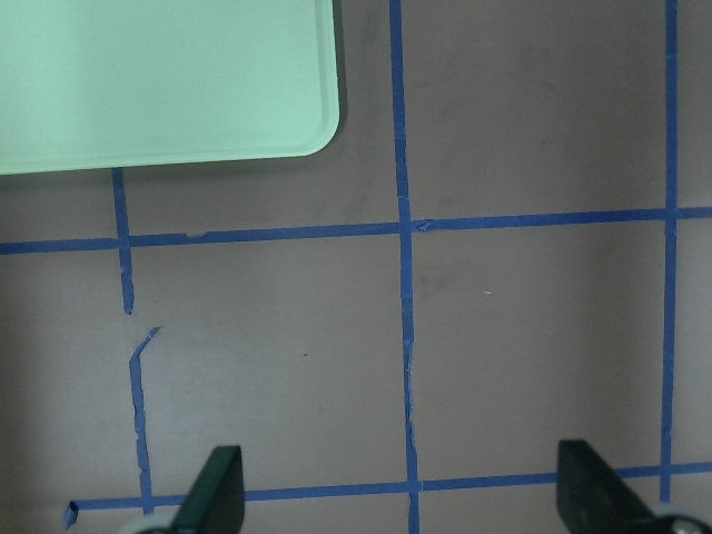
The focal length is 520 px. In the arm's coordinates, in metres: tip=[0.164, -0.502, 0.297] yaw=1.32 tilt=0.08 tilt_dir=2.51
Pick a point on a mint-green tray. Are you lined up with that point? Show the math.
Mint-green tray: pixel (112, 82)
Spot straight below the gripper: (364, 324)
Offset right in the image ≈ -0.207 m
Offset up in the image ≈ 0.210 m
Image right, in the arm's axes = (cos(yaw), sin(yaw)) = (cos(1.32), sin(1.32)) = (0.248, 0.969)
Image up, in the arm's axes = (-sin(yaw), cos(yaw)) = (-0.969, 0.248)
Move = offset right * image right + offset up * image up = -0.207 * (0.248, 0.969) + 0.210 * (-0.969, 0.248) = (-0.255, -0.149) m
Target = tip + move = (0.164, -0.502) + (-0.255, -0.149) = (-0.091, -0.651) m
Distance to move = sqrt((-0.255)^2 + (-0.149)^2) = 0.295 m
Lined up (within 0.02 m)? 0.295 >= 0.02, so no
